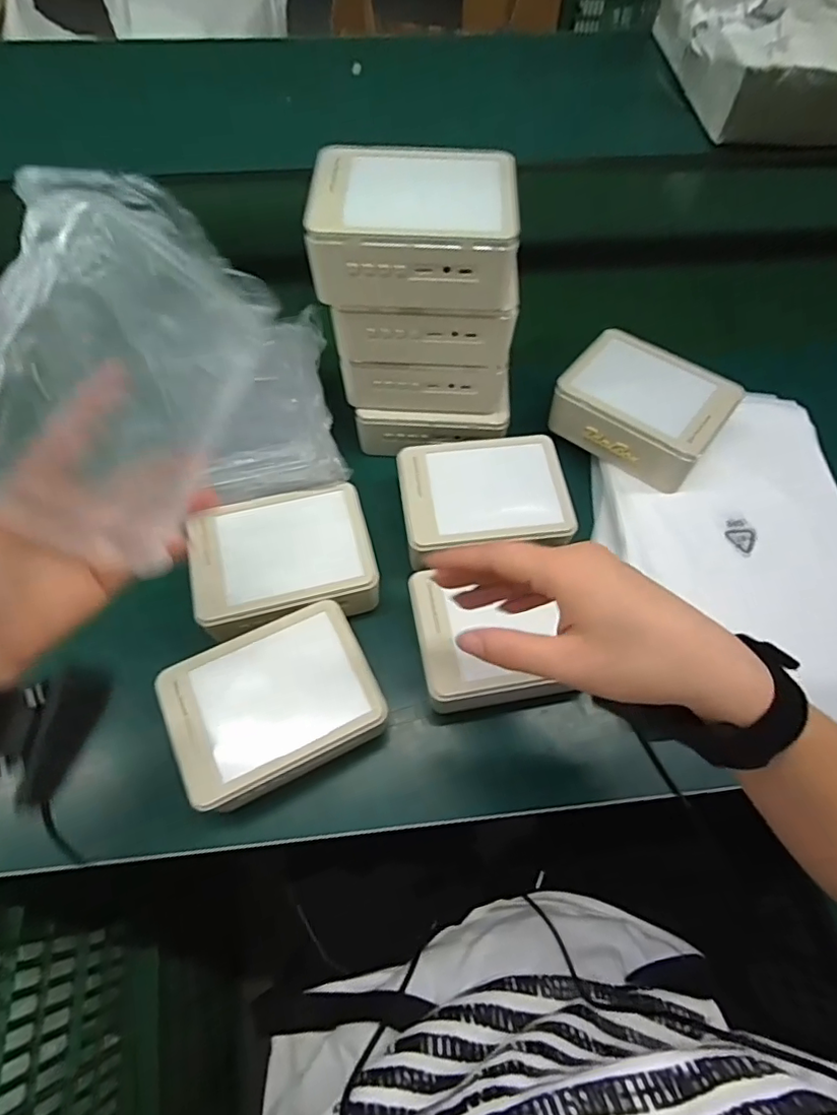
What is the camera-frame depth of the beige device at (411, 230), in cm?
41.4
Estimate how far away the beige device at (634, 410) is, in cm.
53.7
